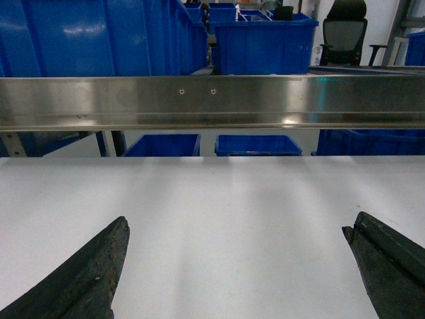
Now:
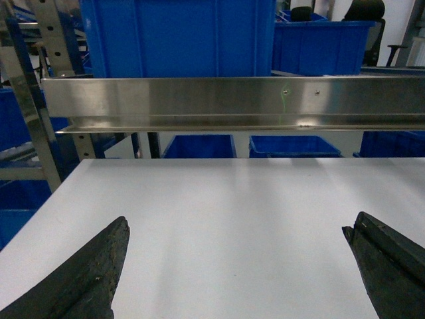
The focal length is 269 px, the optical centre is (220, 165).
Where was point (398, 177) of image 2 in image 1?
[302, 174]
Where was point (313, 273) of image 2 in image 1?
[164, 267]
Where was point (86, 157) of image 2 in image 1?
[17, 155]
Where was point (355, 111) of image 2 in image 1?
[255, 109]
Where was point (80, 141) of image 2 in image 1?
[8, 140]
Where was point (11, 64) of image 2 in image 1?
out of view
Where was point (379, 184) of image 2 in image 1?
[279, 181]
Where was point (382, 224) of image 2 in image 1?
on the gripper
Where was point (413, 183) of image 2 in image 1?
[312, 180]
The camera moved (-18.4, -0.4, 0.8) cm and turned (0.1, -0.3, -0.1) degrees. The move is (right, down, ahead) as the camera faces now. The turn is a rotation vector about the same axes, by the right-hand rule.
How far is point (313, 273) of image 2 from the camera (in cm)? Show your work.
In image 1: (164, 267)
Lens distortion: small
Without the rotation = (164, 267) rotated by (-0.1, 0.3, 0.1) degrees = (165, 267)
Shift in x = 165 - 313 = -148 px
Pixels from centre = 165 - 220 = -55 px
Depth = (focal length × move right - pixels from centre × move ahead) / shift = (269 × (-18.4) - (-55) × 0.8) / (-148) = (-4949.6 - (-44)) / (-148) = -4905.6 / (-148) = 33.1 cm
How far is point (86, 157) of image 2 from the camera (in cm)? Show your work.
In image 1: (17, 155)
Lens distortion: small
Without the rotation = (17, 155) rotated by (-0.1, 0.3, 0.1) degrees = (19, 155)
Shift in x = 19 - 86 = -67 px
Pixels from centre = 19 - 220 = -201 px
Depth = (focal length × move right - pixels from centre × move ahead) / shift = (269 × (-18.4) - (-201) × 0.8) / (-67) = (-4949.6 - (-160.8)) / (-67) = -4788.8 / (-67) = 71.5 cm
